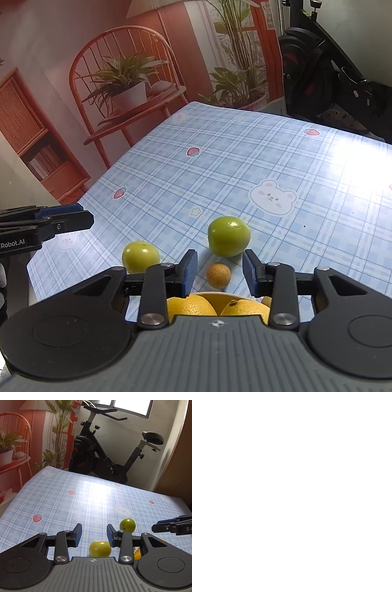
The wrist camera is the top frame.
The real-world width of the green fruit at (228, 236) is close to 1.9 inches.
As far as I can tell, the green fruit at (228, 236) is 9.3 inches from the camera.
